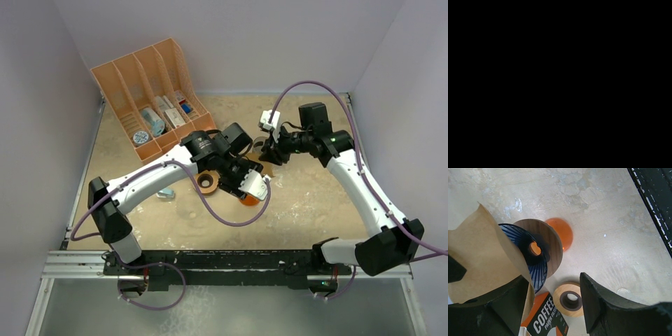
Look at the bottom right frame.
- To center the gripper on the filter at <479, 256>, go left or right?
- Left
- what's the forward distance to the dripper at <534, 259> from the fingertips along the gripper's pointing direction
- Approximately 0.066 m
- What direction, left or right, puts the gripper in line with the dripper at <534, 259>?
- Left
